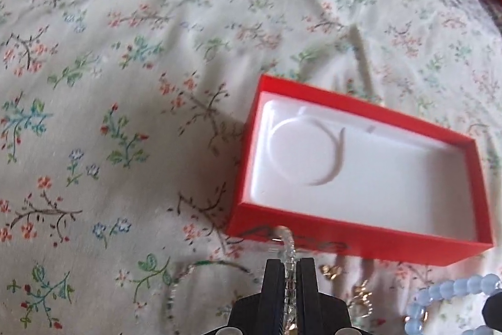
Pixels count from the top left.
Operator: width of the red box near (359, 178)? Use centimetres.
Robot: 10.6
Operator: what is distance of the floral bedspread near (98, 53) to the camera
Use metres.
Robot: 0.231
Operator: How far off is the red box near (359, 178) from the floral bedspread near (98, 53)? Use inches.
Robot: 9.0
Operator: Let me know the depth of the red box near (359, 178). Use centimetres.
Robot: 22.5
